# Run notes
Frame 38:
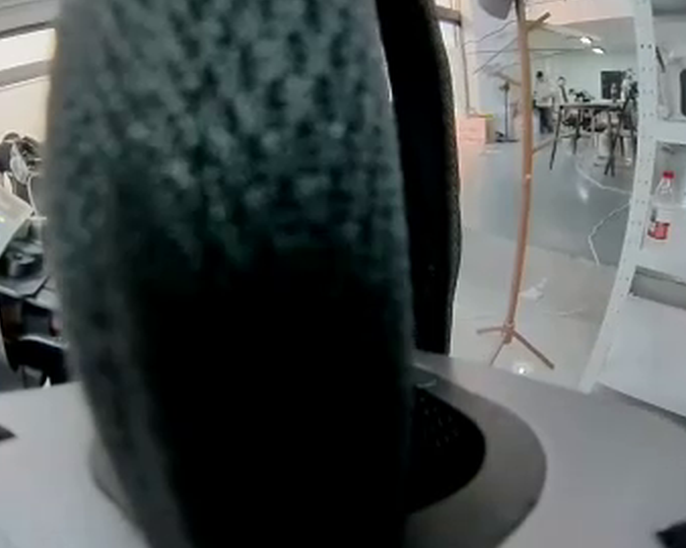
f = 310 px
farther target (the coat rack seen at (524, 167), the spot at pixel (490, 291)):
The spot at pixel (490, 291)
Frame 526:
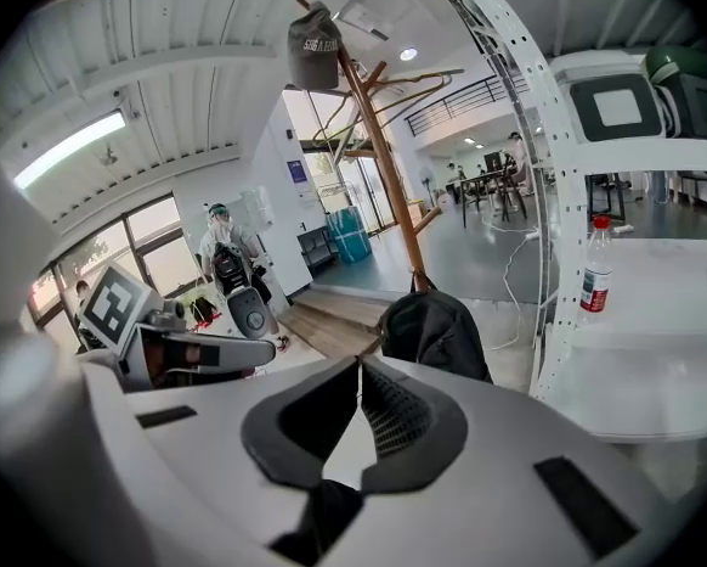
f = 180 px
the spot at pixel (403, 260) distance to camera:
7.3 feet
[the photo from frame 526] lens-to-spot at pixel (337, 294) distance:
7.4 feet
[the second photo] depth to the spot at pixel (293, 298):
9.1 feet
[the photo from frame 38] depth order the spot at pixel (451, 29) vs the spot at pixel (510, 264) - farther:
The spot at pixel (451, 29)
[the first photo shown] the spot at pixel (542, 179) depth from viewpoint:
8.6 feet
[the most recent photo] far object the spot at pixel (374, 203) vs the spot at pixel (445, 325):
The spot at pixel (374, 203)
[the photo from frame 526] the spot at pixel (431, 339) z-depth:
1.4 feet
